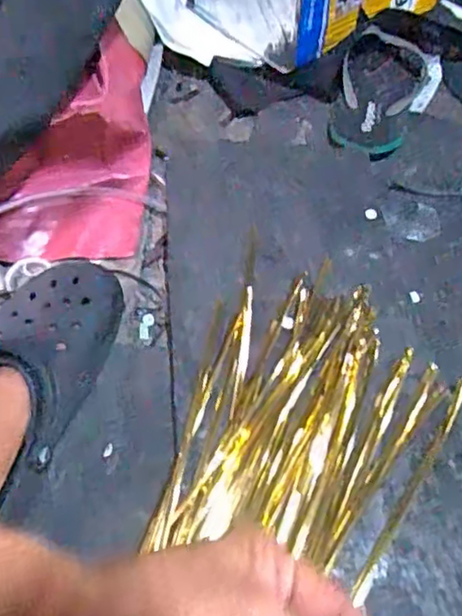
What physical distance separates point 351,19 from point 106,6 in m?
0.305

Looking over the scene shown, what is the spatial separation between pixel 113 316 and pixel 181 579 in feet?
1.216

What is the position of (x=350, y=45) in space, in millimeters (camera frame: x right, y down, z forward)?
(148, -325, 759)

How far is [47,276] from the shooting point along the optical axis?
22.15 inches

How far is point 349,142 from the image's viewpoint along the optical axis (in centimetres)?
70.9

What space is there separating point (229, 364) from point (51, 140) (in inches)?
12.48

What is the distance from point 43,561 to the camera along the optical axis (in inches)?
9.16

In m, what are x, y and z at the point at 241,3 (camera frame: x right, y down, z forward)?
(0.015, -0.392, 0.782)

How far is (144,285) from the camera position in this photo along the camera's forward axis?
2.033ft

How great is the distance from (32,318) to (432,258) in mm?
391

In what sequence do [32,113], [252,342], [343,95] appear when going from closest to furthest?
1. [252,342]
2. [32,113]
3. [343,95]

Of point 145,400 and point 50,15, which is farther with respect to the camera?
point 50,15

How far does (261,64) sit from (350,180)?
206 mm

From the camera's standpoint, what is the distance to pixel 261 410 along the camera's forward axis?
21.51 inches

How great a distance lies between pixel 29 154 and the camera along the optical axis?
0.663 m

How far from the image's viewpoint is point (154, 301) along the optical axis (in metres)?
0.618

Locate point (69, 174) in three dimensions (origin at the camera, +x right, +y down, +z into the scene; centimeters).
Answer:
(-17.8, -14.7, 67.8)

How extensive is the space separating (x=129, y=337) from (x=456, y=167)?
408 mm

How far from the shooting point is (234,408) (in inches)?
21.51

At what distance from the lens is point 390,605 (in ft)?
1.610

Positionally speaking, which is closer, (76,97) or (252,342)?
(252,342)

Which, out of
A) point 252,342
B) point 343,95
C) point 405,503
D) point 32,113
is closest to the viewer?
point 405,503
